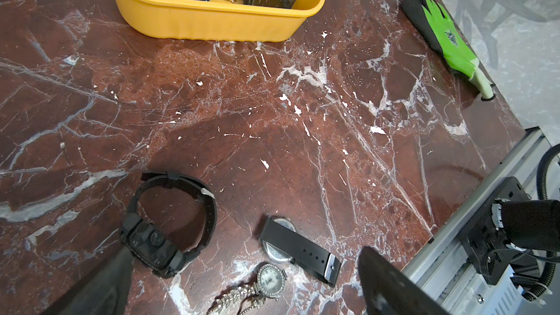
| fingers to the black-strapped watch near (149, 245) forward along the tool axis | 4.2 centimeters |
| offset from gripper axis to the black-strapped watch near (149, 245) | left by 6.7 centimeters and down by 4.7 centimeters |
